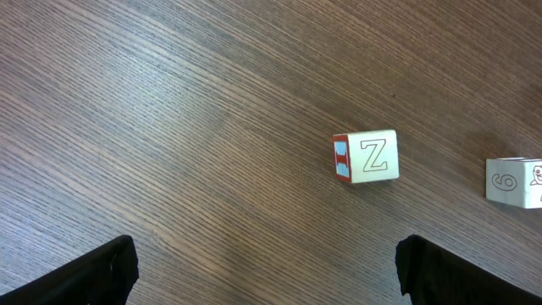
With the gripper as reference, the pale cube at <366, 149> sits to the right.
The approach-axis offset between the TCP and the pale cube at <366, 149> is 8 cm.
